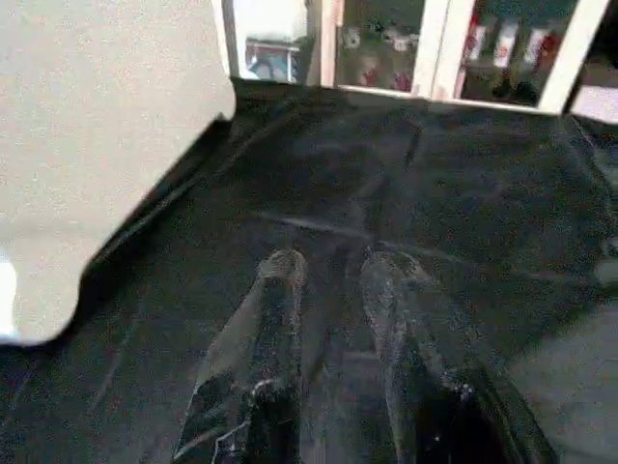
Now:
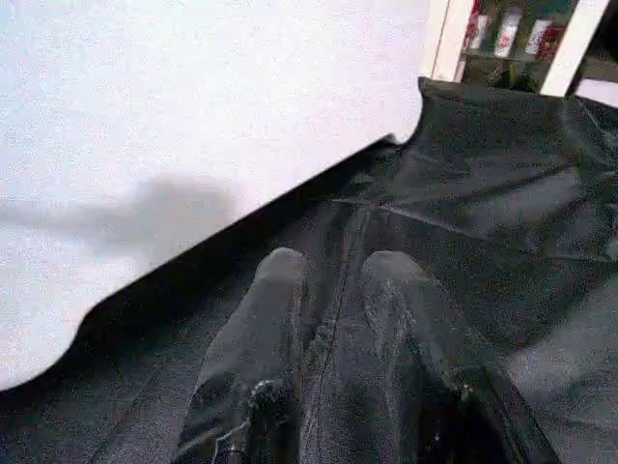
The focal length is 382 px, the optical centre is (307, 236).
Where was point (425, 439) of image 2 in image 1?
on the gripper
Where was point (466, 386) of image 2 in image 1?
on the gripper
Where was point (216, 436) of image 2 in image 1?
on the gripper
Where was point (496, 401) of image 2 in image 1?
on the gripper
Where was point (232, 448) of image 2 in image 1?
on the gripper
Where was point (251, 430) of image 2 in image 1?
on the gripper
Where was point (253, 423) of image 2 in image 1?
on the gripper
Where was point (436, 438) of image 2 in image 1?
on the gripper
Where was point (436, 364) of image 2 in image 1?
on the gripper
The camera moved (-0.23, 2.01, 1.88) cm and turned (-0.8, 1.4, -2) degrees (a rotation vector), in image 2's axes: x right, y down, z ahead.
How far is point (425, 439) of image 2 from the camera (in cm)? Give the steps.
Same point in image 1: it moves with the camera, so can't triangulate
Estimated depth ≈ 7.1 cm
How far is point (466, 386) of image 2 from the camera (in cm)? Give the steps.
Same point in image 1: it moves with the camera, so can't triangulate
Estimated depth ≈ 6.4 cm
